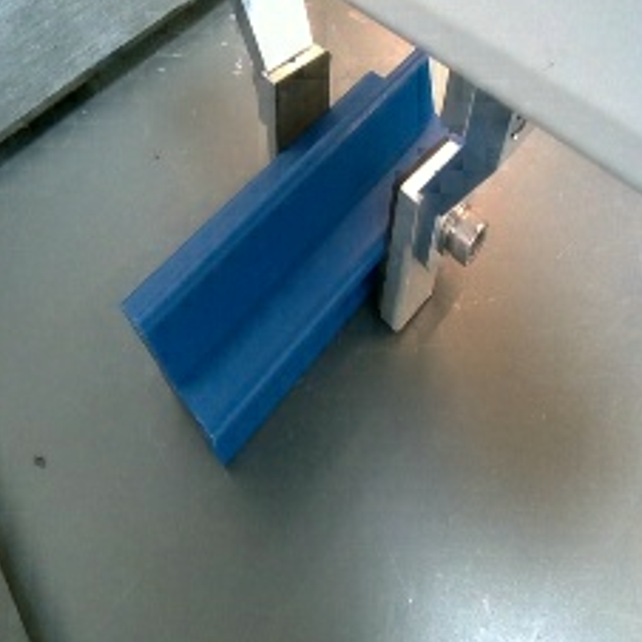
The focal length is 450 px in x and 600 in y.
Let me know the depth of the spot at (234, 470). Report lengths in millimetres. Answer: 124
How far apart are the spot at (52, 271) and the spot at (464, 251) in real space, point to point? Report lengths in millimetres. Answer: 143
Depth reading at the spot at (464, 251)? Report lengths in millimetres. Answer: 118
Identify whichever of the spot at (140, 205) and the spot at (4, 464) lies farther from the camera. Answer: spot at (140, 205)
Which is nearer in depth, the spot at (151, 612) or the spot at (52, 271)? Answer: spot at (151, 612)
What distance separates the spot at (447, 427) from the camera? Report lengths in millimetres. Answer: 126
